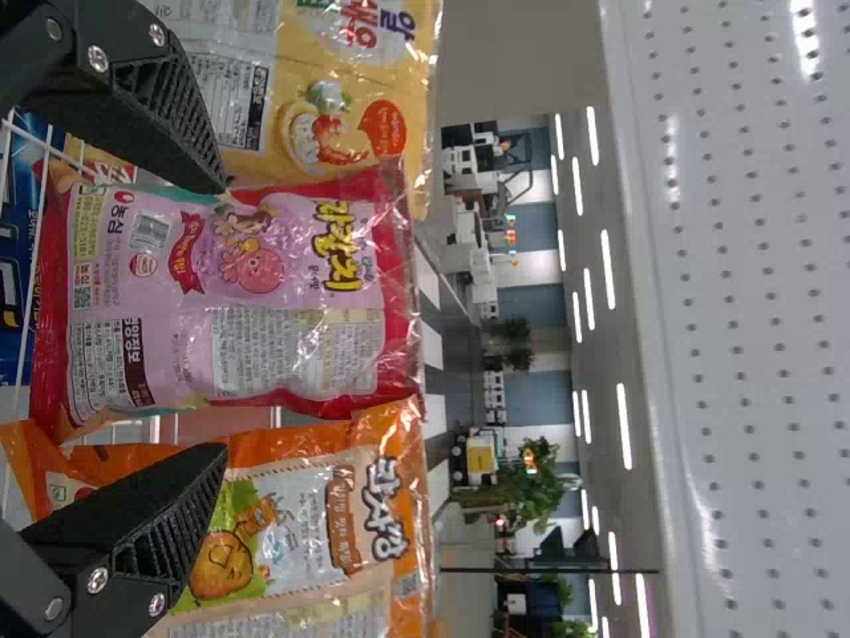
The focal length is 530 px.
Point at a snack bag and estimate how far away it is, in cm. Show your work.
Location: (270, 295)
Opposite edges: (43, 301), (413, 304)
Apparent span = √((413 - 43)² + (304 - 301)²) = 370 px
Physical span ≈ 21.2 cm
Depth = focal length · physical span / apparent span = 530 · 21.2 / 370 = 30.4 cm
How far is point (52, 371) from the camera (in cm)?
28.5
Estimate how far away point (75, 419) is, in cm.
28.4
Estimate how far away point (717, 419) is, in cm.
31.5
